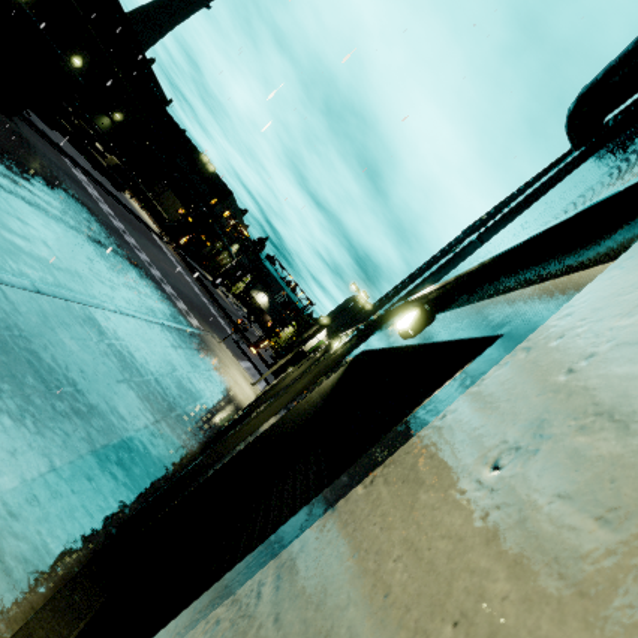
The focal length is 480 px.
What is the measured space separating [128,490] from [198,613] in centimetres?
721

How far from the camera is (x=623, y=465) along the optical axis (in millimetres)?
520

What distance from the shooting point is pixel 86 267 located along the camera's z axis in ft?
56.6

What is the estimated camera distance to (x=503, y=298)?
2966 millimetres

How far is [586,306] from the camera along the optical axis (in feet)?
3.43

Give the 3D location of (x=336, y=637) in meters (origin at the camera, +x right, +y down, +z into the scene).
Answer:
(0.02, 0.41, 0.65)

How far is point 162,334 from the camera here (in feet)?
63.2

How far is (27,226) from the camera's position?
1450cm

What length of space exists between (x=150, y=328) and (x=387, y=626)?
61.2 feet

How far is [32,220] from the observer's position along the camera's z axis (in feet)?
50.3

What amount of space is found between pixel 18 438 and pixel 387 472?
7150 mm

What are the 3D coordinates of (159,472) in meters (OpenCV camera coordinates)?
(-3.19, 3.06, 9.99)

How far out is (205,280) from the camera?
78.8 metres

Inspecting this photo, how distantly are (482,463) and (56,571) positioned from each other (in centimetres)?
640

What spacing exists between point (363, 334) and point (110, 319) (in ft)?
30.1

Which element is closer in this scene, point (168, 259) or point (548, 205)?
point (548, 205)

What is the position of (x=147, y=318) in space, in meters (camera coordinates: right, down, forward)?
(-6.57, -0.09, 18.81)

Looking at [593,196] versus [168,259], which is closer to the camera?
[593,196]

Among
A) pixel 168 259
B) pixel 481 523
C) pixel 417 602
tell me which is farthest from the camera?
pixel 168 259

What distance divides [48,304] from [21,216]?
5534 mm

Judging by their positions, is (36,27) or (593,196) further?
(36,27)

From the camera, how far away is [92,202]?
28.9 m

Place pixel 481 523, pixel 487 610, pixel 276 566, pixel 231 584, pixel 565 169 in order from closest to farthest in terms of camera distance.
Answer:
pixel 487 610
pixel 481 523
pixel 276 566
pixel 231 584
pixel 565 169
